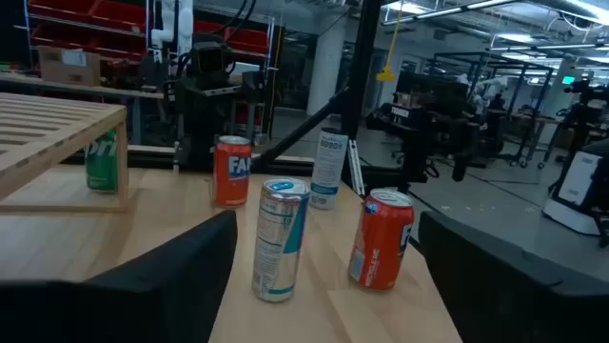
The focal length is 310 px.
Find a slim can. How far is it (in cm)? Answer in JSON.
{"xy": [284, 194], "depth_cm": 31.7}
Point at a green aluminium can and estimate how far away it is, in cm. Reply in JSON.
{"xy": [100, 151], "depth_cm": 51.8}
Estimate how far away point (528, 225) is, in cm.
312.3
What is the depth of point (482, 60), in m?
4.966
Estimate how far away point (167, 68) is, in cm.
284.8
